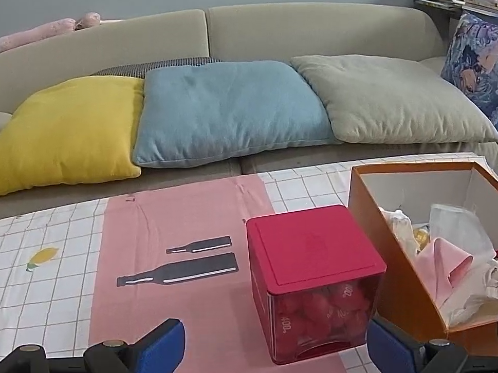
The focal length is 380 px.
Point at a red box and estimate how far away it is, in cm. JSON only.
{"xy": [318, 272], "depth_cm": 35.6}
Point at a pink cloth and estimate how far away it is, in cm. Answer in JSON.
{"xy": [441, 264], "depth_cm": 40.4}
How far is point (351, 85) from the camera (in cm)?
82.6
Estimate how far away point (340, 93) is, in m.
0.809
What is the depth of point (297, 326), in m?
0.378
